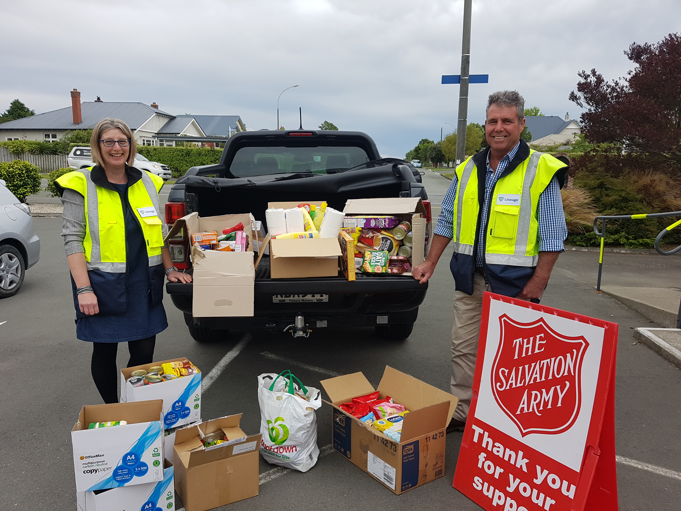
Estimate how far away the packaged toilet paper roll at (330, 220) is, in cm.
362.9
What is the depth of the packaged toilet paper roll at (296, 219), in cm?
367.0
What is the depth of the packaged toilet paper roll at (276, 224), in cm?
364.8
